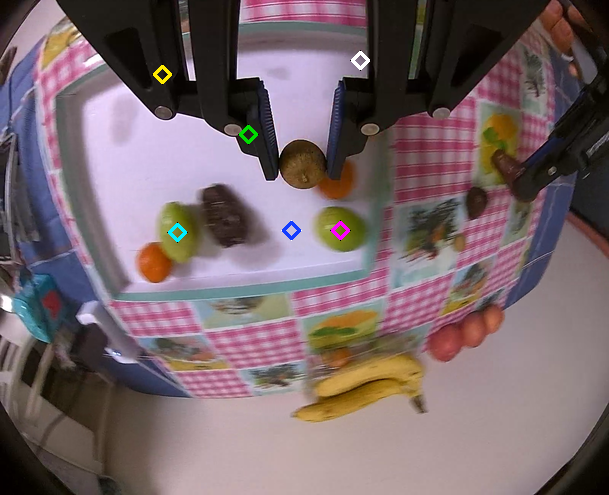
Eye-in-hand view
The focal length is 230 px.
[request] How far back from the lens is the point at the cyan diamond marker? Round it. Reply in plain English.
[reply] Roughly 17 cm.
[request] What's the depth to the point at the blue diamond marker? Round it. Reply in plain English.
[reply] About 22 cm.
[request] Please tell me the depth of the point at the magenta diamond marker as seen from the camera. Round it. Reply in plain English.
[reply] I'd estimate 19 cm.
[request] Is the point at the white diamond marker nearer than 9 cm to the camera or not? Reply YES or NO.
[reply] NO
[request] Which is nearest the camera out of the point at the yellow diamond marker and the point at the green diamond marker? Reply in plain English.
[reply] The point at the yellow diamond marker is in front.
